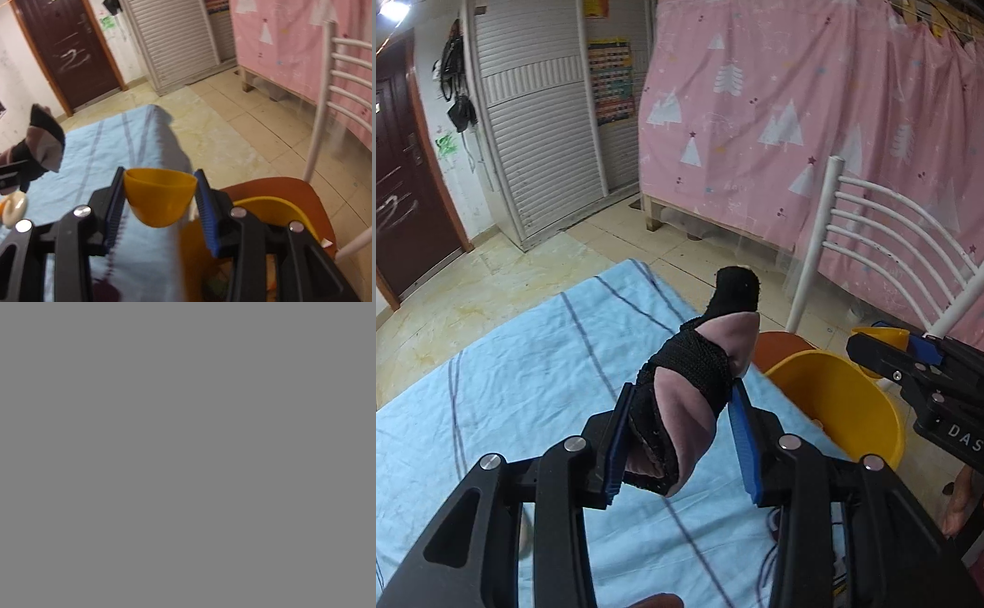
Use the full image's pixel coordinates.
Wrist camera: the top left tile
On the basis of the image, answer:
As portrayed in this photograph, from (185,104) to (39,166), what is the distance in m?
1.741

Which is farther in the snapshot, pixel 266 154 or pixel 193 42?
pixel 193 42

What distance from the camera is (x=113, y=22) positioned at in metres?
1.872

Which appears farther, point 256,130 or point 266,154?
point 256,130

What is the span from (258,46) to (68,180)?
1.396m

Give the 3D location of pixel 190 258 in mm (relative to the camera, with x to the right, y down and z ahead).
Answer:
(14, 190, 318)

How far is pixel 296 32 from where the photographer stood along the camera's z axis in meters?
0.884

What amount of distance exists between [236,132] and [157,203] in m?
1.334

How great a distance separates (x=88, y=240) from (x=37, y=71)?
2669 millimetres

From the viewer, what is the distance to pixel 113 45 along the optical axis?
6.702 feet

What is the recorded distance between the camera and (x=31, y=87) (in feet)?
6.186

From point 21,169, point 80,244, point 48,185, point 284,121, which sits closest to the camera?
point 80,244

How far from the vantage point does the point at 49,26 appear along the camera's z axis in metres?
1.612

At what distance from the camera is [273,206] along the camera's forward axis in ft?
0.981

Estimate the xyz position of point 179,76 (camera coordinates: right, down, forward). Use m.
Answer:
(-0.056, -0.766, 1.984)

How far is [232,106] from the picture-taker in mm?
1591

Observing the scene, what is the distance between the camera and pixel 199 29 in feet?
5.716
